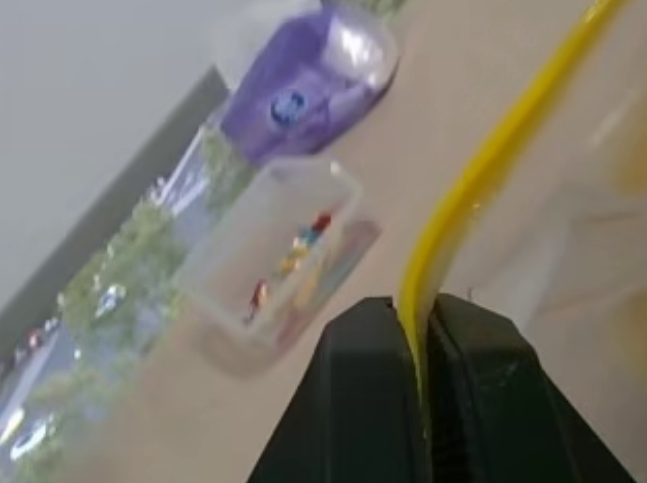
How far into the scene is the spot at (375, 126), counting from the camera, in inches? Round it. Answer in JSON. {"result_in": 19}
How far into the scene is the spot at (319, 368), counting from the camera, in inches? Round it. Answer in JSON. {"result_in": 3}
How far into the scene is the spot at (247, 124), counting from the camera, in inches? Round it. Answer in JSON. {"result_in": 21}
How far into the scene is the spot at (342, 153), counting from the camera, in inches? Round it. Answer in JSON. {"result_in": 20}
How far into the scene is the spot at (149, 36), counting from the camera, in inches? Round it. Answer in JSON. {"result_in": 27}
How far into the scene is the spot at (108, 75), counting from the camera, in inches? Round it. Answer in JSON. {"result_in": 26}
